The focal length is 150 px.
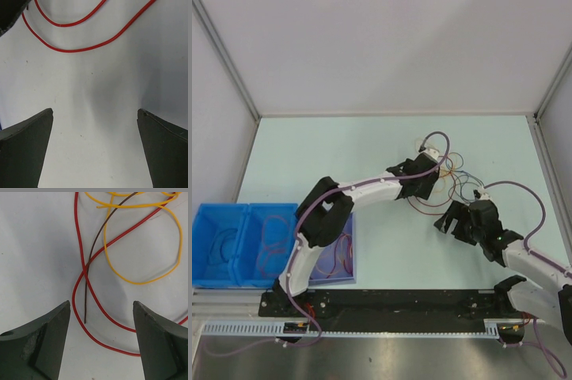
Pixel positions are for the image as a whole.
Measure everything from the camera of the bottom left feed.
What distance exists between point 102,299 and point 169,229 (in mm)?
106

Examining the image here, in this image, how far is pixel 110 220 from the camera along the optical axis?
0.165 metres

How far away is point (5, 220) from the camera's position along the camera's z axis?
18.0 centimetres

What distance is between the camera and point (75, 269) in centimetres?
17.7

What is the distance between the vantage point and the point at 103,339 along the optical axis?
18.4 cm

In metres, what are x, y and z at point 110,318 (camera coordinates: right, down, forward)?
(0.019, 0.038, 0.177)

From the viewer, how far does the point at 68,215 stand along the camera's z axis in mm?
170

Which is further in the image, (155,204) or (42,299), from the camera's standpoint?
(42,299)

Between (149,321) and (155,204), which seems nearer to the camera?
(149,321)

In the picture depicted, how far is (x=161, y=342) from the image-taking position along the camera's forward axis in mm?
78

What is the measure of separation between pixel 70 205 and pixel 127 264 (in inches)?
3.55

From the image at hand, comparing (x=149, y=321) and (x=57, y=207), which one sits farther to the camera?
(x=57, y=207)

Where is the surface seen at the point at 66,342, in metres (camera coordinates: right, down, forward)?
(-0.033, 0.069, 0.190)

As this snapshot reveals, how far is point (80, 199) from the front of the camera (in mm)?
167

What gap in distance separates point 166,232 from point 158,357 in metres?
0.130

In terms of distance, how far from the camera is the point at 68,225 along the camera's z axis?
172 mm
